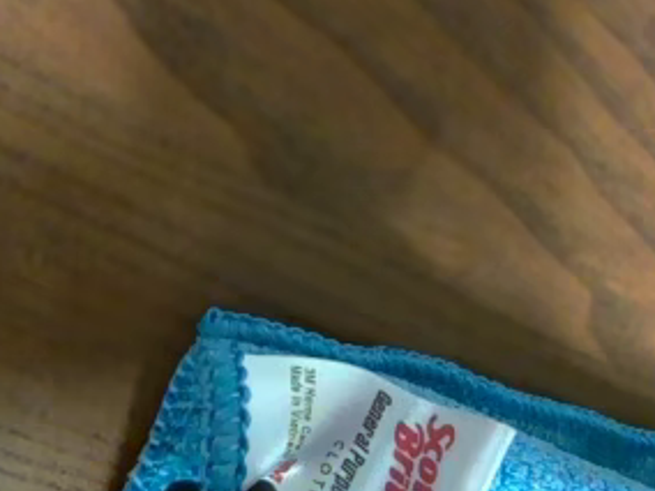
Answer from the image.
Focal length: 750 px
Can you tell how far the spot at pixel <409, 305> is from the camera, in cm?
13.5 centimetres

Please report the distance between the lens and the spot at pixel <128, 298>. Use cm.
10.9 centimetres

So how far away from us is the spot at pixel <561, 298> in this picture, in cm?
15.2 centimetres

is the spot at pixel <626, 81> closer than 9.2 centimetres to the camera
no

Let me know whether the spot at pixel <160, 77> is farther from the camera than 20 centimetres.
no

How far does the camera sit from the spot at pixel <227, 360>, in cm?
11.2 centimetres

